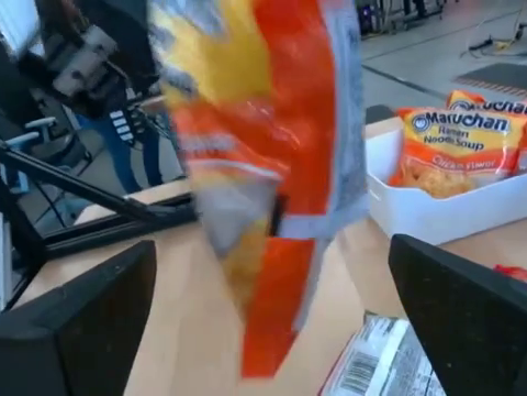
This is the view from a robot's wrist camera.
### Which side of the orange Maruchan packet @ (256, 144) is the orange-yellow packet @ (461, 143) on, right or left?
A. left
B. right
B

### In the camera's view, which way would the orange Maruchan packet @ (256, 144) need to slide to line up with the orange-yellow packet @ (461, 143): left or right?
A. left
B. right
B

